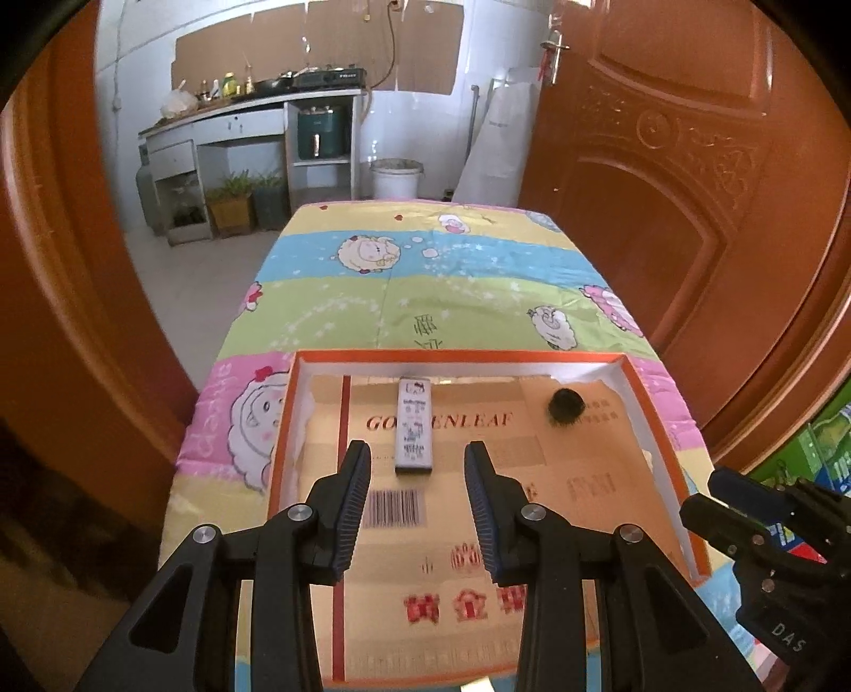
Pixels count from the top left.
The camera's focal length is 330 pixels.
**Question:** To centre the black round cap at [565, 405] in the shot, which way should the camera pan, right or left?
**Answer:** Right.

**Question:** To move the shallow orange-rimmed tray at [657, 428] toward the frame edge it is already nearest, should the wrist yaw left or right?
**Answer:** Left.

